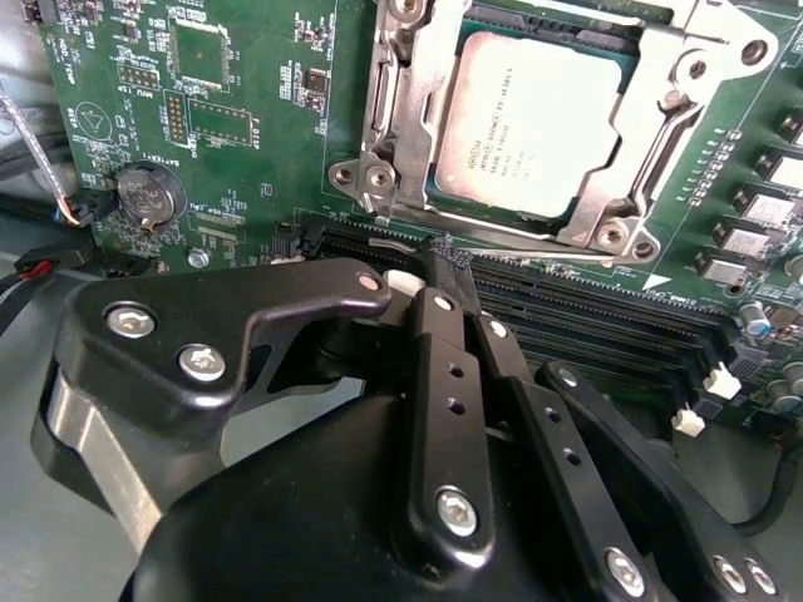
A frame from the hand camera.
The flat square cpu is approximately forty-three millimetres in width.
The distance between the camera and the round silver coin battery comes out to one hundred sixty-six millimetres.
The actual distance between the thin silvery cpu cover at (392, 113) and the flat square cpu at (540, 119) is close to thirty-nine millimetres.
